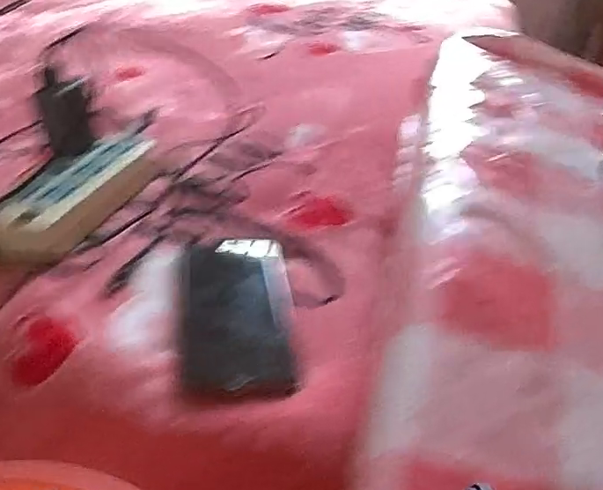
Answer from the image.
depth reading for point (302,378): 28.9 cm
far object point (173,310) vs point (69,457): point (173,310)
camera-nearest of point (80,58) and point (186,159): point (186,159)
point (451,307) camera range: 20.9 cm
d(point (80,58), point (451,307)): 74.4 cm
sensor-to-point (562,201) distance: 28.4 cm
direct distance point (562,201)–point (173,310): 24.1 cm
